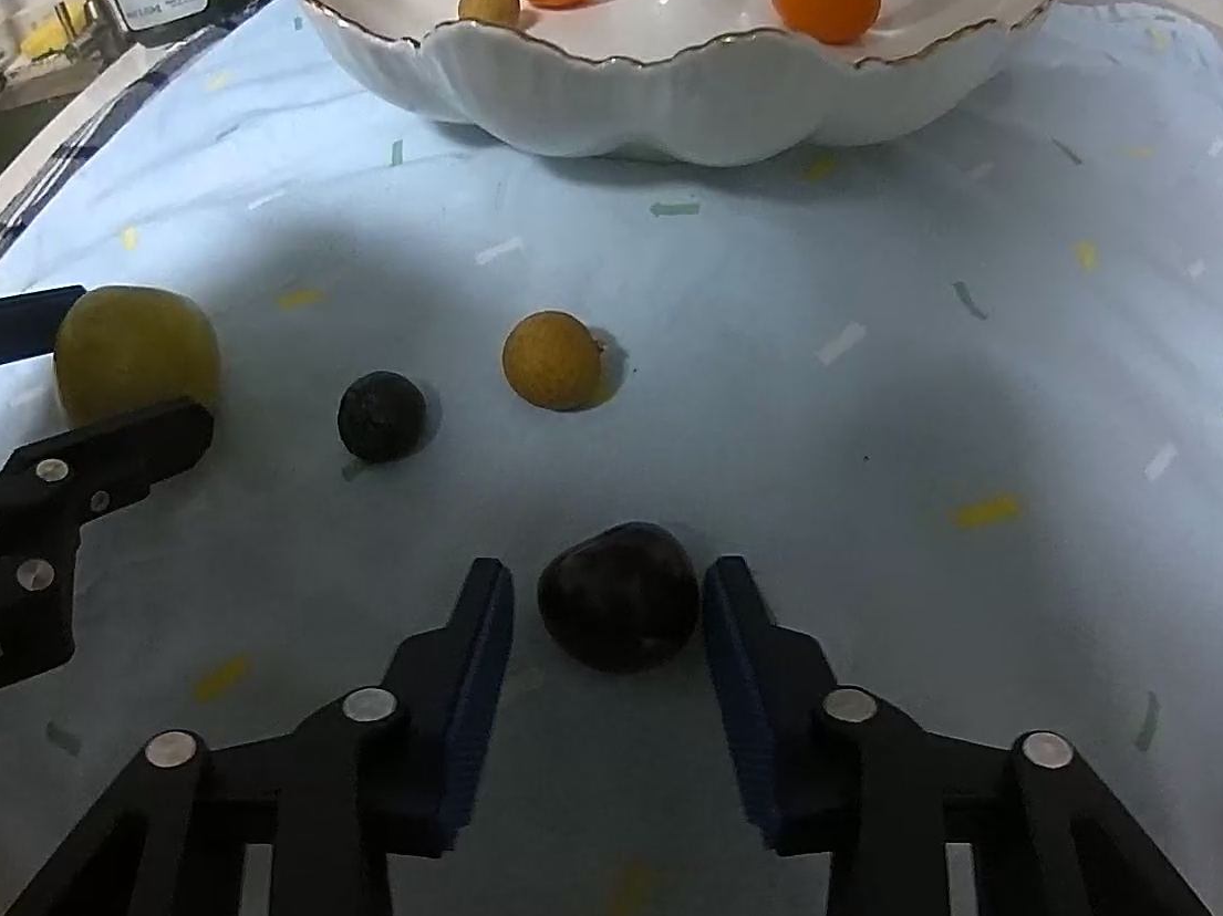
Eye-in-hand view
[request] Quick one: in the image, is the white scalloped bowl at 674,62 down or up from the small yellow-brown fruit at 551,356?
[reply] Up.
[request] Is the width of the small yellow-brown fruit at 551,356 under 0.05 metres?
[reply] Yes.
